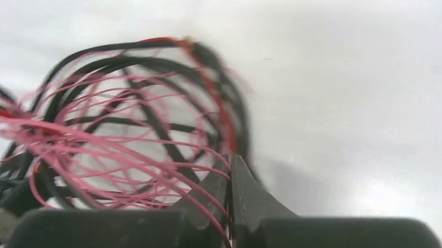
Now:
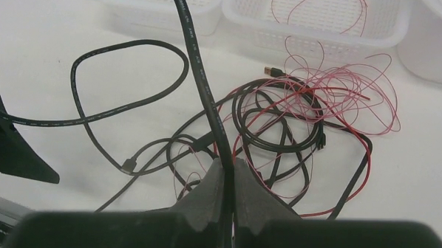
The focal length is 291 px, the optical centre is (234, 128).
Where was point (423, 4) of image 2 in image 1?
out of view
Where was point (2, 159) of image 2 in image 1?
out of view
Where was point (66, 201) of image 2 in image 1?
hidden
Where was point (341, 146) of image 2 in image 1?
out of view
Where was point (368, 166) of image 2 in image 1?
out of view
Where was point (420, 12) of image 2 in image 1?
out of view
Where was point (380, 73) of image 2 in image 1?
out of view
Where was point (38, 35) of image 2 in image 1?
out of view
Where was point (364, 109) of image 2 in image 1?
out of view
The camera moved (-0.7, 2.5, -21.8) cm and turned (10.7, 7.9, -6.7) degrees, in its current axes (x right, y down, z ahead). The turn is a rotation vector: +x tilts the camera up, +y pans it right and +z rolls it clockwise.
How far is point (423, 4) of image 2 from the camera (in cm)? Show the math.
Match in image 1: out of view, so can't triangulate
Depth ≈ 36.5 cm
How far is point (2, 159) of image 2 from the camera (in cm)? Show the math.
Match in image 1: out of view, so can't triangulate
Depth ≈ 33.1 cm
